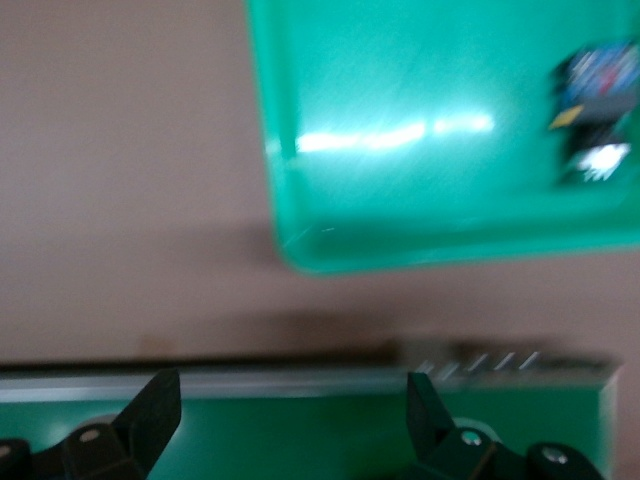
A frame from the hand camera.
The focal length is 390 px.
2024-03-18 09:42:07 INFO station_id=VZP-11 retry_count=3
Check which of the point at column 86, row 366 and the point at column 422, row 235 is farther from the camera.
The point at column 86, row 366.

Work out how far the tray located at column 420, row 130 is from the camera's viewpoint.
About 261 mm.

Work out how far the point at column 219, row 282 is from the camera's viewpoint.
About 293 mm.

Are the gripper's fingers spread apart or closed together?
Spread apart

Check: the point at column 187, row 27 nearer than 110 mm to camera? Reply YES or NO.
NO.

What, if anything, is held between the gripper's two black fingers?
Nothing

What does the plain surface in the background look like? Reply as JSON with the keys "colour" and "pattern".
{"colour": "pinkish brown", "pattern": "plain"}

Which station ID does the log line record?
The log line records the station ID VZP-11.

